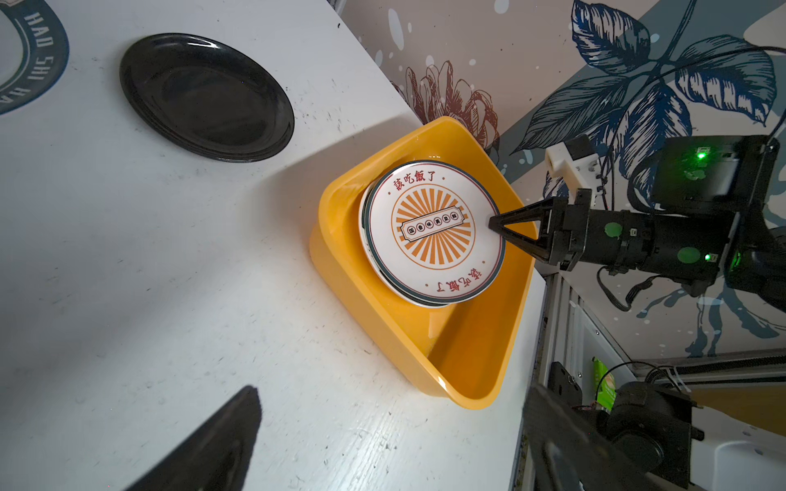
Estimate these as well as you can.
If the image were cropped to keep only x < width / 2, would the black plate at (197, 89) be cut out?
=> no
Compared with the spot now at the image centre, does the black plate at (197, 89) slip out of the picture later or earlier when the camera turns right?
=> earlier
